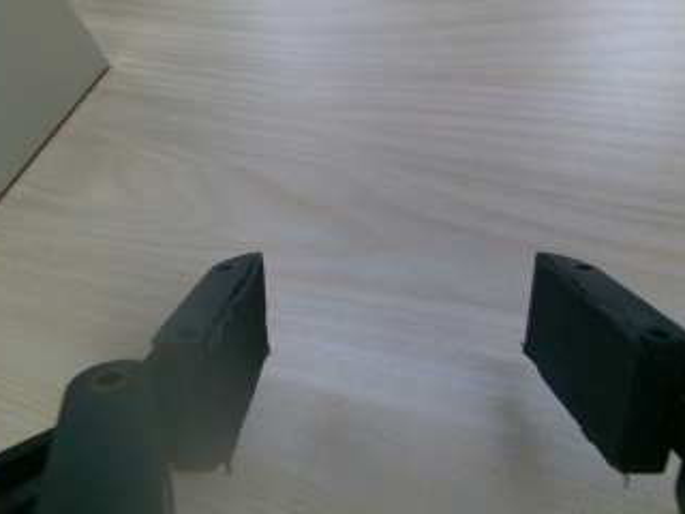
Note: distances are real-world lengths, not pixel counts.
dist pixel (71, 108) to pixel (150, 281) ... 10.9 cm.
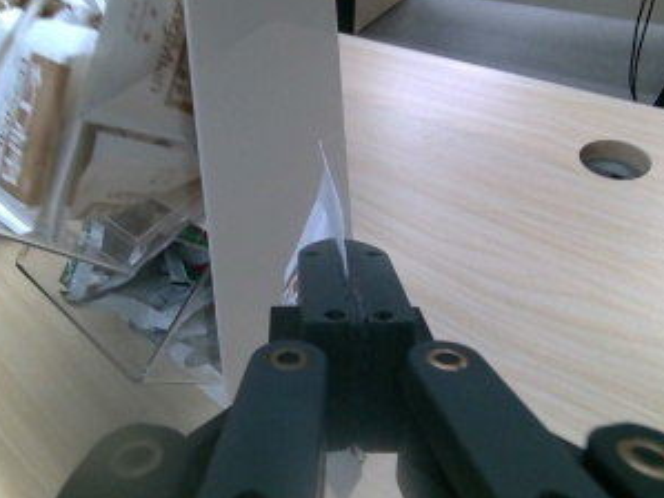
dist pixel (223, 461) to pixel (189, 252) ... 23.6 cm.
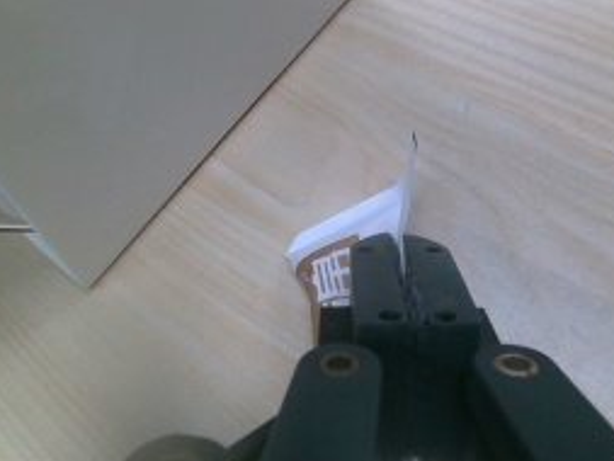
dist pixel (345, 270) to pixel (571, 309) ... 5.0 cm.
